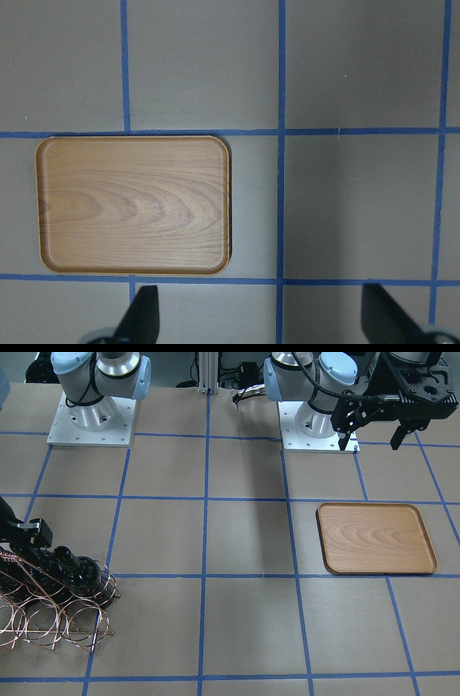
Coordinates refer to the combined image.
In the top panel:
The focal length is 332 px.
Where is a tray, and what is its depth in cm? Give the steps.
Position in the image: (133, 204)
Opposite edges: (38, 207), (231, 205)
Apparent size = √((231 - 38)² + (207 - 205)²) = 193 px
True size ≈ 31.7 cm
Distance = focal length × true size / apparent size = 332 × 31.7 / 193 = 54.5 cm
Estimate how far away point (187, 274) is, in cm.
54.0
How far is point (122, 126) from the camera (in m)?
0.526
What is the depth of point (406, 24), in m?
0.491
